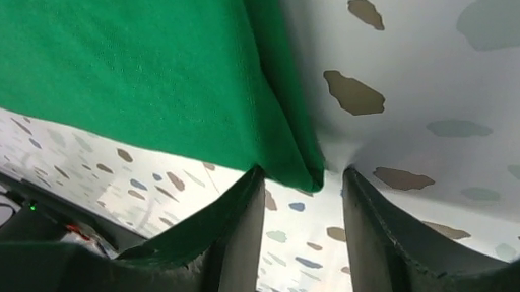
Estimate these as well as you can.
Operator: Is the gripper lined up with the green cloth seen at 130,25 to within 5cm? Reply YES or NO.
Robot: NO
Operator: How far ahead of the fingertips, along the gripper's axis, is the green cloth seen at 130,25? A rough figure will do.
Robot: Roughly 2cm.
